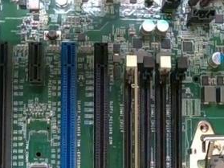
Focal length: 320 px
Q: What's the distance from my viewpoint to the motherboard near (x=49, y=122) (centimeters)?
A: 20.2 centimeters
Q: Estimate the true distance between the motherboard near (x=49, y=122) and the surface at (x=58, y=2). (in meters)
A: 0.079 meters
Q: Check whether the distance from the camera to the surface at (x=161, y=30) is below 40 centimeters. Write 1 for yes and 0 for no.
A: 1
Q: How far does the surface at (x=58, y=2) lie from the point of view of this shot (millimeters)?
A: 214 millimeters
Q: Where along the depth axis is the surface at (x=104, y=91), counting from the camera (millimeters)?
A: 202 millimeters
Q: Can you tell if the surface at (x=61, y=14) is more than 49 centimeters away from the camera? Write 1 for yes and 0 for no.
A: 0
